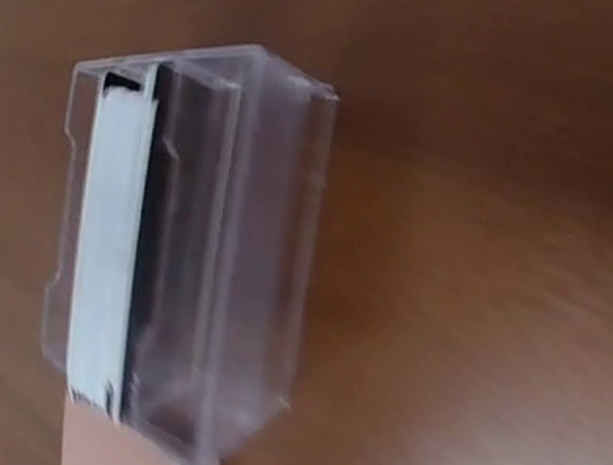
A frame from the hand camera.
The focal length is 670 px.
[INFO] viewer distance to the surface at (549, 332): 16 cm
[INFO] distance the surface at (467, 371) to the surface at (599, 359): 4 cm
[INFO] lens-to-surface at (386, 255) distance: 19 cm
[INFO] the surface at (599, 359) depth estimate: 16 cm
[INFO] deeper of the surface at (35, 33) and the surface at (467, 371): The surface at (35, 33)
[INFO] measured depth of the surface at (511, 69): 17 cm
[INFO] the surface at (500, 63) depth estimate: 17 cm
